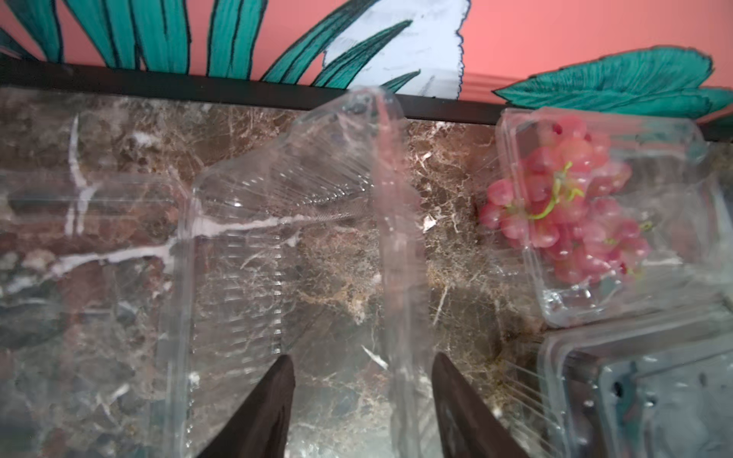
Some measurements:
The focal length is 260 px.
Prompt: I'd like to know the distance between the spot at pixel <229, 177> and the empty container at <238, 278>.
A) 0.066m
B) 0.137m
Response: A

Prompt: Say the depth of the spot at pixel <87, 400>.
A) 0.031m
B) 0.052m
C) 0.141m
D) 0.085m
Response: C

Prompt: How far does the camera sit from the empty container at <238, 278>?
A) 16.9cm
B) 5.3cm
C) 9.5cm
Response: A

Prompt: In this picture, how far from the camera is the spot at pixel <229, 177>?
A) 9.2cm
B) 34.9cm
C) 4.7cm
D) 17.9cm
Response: D

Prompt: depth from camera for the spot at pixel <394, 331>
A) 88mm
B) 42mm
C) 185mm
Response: C

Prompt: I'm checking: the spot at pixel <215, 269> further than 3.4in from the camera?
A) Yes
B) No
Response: A

